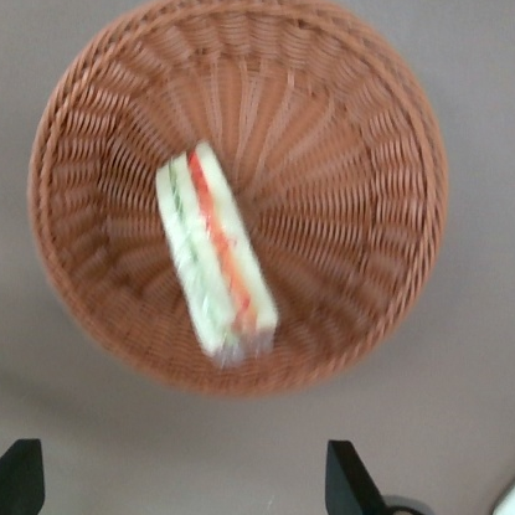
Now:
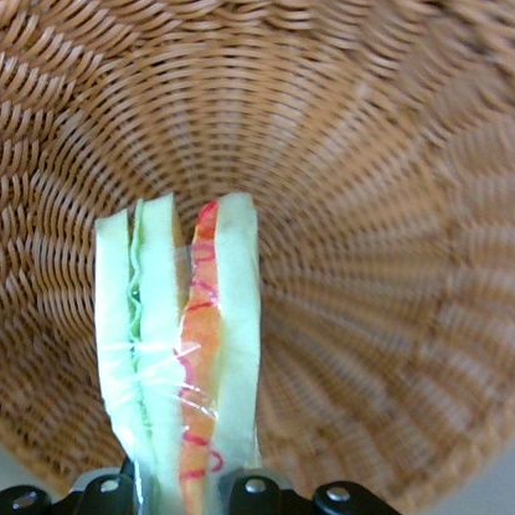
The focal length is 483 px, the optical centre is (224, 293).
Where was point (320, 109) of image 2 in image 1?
[268, 99]
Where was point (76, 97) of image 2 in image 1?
[117, 126]
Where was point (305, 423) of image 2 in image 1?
[308, 304]
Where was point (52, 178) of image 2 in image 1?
[112, 180]
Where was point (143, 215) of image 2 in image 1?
[183, 181]
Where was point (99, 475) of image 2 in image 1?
on the gripper
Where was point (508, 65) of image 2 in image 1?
[362, 52]
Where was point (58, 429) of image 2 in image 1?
[150, 341]
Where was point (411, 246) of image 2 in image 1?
[345, 169]
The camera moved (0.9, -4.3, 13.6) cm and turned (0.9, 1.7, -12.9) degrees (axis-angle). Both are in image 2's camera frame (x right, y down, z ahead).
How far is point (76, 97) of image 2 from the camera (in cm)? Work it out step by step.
In image 1: (117, 126)
Lens distortion: small
Without the rotation = (117, 126) rotated by (-0.9, -1.7, 12.9) degrees = (142, 112)
Disparity in x = 142 - 76 = 66 px
Pixels from centre = 142 - 224 = -82 px
Depth = (focal length * move right - pixels from centre * move ahead) / disparity = (483 * 0.9 - (-82) * 13.6) / 66 = (434.7 - (-1115.2)) / 66 = 1549.9 / 66 = 23.5 cm
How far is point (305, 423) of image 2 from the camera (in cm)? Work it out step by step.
In image 1: (308, 304)
Lens distortion: small
Without the rotation = (308, 304) rotated by (-0.9, -1.7, 12.9) degrees = (288, 328)
Disparity in y = 328 - 423 = -95 px
Pixels from centre = 328 - 293 = 35 px
Depth = (focal length * move down - pixels from centre * move ahead) / disparity = (483 * (-4.3) - 35 * 13.6) / (-95) = (-2076.9 - 476) / (-95) = -2552.9 / (-95) = 26.9 cm
